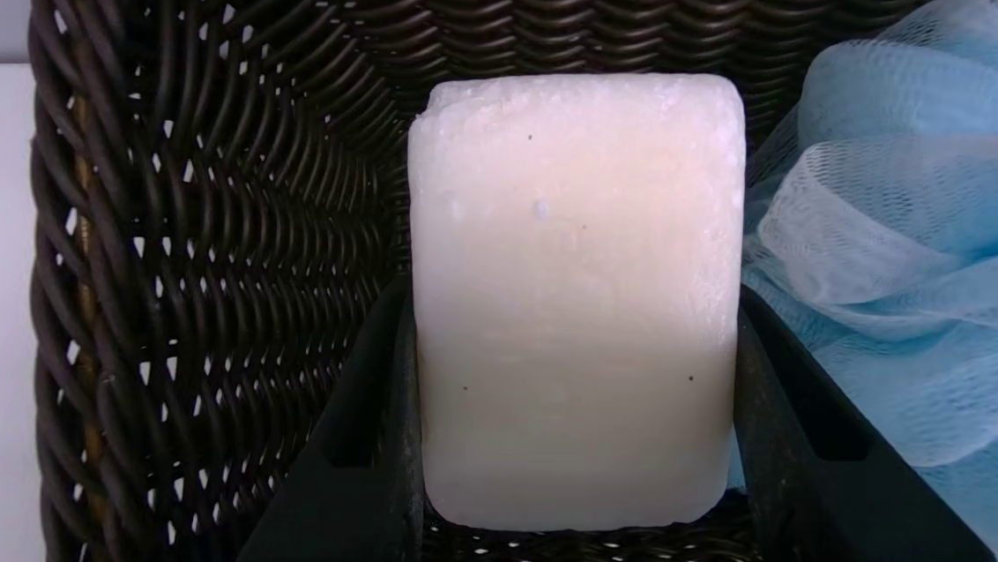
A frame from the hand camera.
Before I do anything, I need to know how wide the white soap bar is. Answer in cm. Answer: I'd say 6.2 centimetres.
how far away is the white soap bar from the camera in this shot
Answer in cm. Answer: 10.5 centimetres or so.
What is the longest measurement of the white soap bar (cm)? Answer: Around 8.8 centimetres, longest side.
